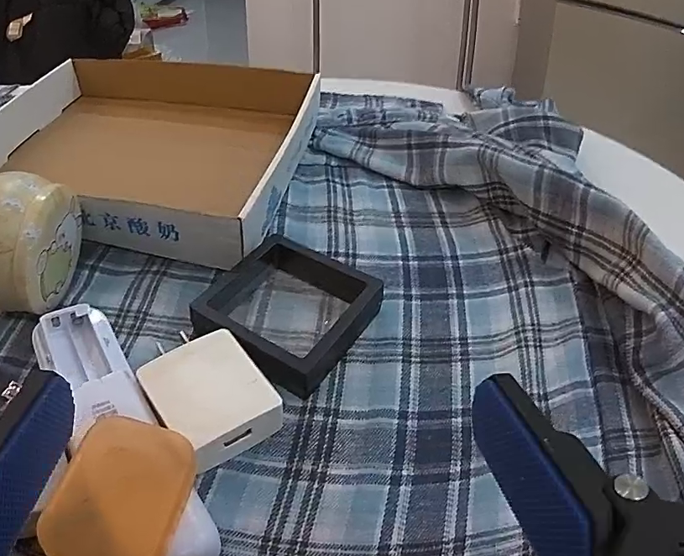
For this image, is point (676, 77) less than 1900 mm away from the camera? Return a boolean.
True
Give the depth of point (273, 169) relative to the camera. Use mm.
About 284 mm
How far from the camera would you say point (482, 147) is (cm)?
About 31.3 cm
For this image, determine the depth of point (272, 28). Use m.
About 1.639 m
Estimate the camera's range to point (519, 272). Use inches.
About 11.4 in
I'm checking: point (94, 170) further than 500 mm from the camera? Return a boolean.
False
